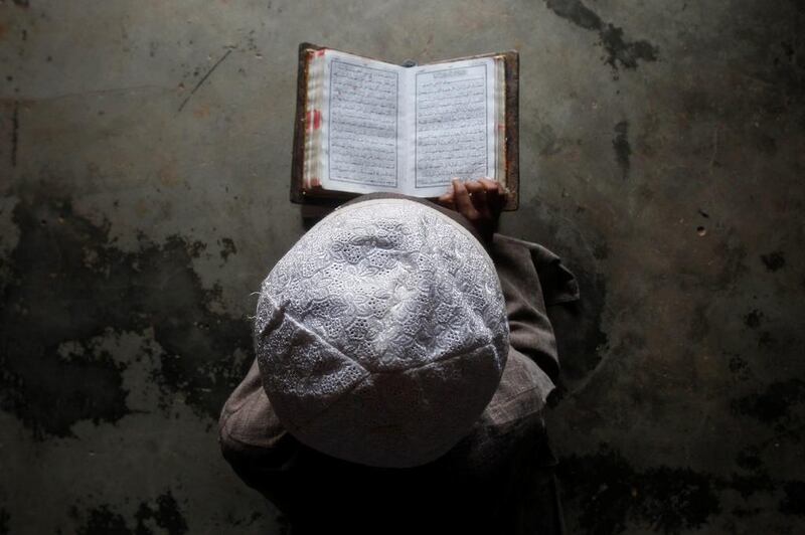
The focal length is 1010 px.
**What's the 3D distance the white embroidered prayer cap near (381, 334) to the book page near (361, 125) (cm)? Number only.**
42.6

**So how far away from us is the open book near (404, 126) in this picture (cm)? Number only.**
114.0

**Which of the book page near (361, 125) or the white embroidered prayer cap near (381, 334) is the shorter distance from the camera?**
white embroidered prayer cap

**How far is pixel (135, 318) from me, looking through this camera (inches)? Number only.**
51.5

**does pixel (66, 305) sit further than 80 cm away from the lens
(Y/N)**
Y.

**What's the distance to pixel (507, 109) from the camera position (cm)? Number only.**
111.9

